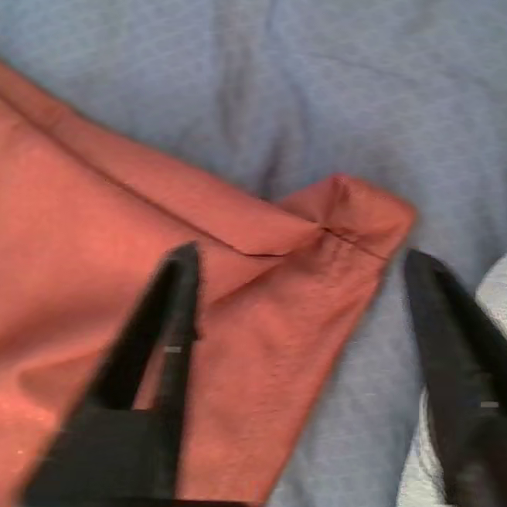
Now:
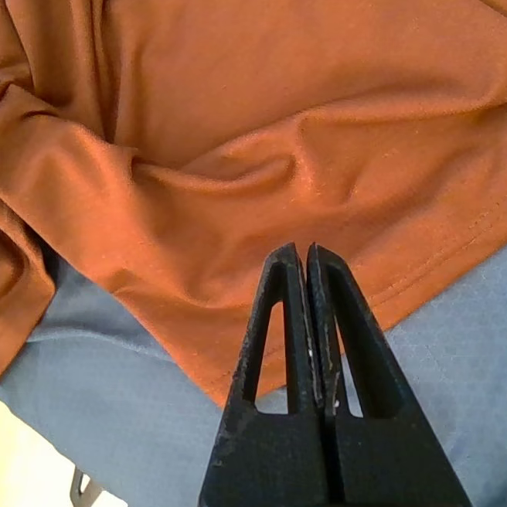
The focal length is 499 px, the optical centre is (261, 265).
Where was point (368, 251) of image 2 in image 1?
hidden
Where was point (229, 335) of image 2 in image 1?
out of view
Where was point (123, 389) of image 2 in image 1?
out of view
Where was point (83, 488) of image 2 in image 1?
out of view
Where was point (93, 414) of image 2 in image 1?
out of view
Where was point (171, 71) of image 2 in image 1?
out of view
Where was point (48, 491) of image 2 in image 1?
out of view
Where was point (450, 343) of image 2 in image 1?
out of view
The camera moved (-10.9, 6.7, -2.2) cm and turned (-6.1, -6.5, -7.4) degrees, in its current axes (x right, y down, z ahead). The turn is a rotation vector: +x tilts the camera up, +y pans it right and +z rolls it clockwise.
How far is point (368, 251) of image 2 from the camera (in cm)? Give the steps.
Same point in image 1: hidden, so can't triangulate
Estimated depth ~ 23.2 cm
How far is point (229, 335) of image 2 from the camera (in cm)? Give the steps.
Same point in image 1: out of view, so can't triangulate
Estimated depth ~ 25.9 cm
